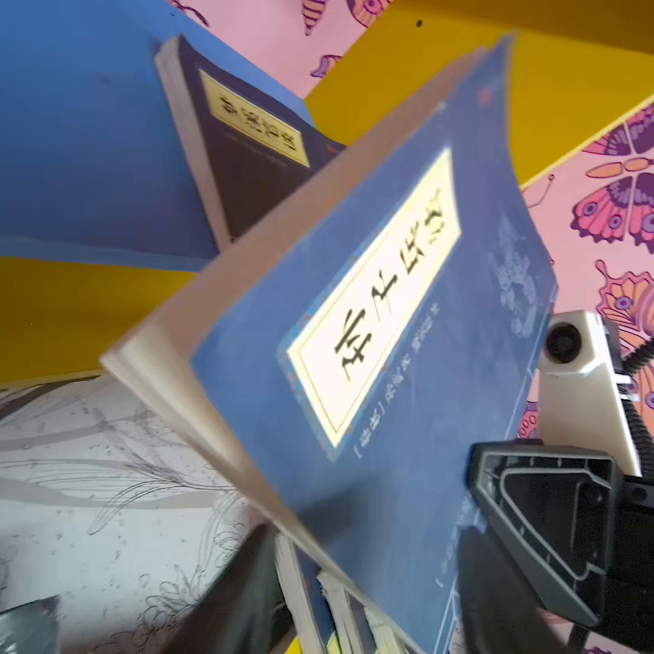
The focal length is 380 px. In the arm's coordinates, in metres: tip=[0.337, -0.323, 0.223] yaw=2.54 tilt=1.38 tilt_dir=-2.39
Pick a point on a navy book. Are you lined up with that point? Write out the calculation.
Navy book: at (339, 356)
Going straight down, the gripper lands at: (348, 554)
Offset right in the image ≈ -0.029 m
Offset up in the image ≈ 0.030 m
Image right, in the arm's axes = (cos(yaw), sin(yaw)) = (cos(2.54), sin(2.54)) = (-0.824, 0.566)
Image up, in the arm's axes = (-sin(yaw), cos(yaw)) = (-0.566, -0.824)
Move = offset right × image right + offset up × image up = -0.029 × (-0.824, 0.566) + 0.030 × (-0.566, -0.824) = (0.007, -0.041) m
Target = tip + move = (0.337, -0.323) + (0.007, -0.041) = (0.344, -0.364) m
Distance to move = √(0.007² + (-0.041)²) = 0.042 m
Lined up (within 0.02 m)? 0.042 ≥ 0.02, so no
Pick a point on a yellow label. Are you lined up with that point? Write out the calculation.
Yellow label: at (230, 106)
Going straight down, the gripper lands at: (348, 554)
Offset right in the image ≈ -0.079 m
Offset up in the image ≈ 0.231 m
Image right, in the arm's axes = (cos(yaw), sin(yaw)) = (cos(2.54), sin(2.54)) = (-0.824, 0.566)
Image up, in the arm's axes = (-sin(yaw), cos(yaw)) = (-0.566, -0.824)
Move = offset right × image right + offset up × image up = -0.079 × (-0.824, 0.566) + 0.231 × (-0.566, -0.824) = (-0.066, -0.235) m
Target = tip + move = (0.337, -0.323) + (-0.066, -0.235) = (0.271, -0.558) m
Distance to move = √((-0.066)² + (-0.235)²) = 0.244 m
Lined up (within 0.02 m)? 0.244 ≥ 0.02, so no
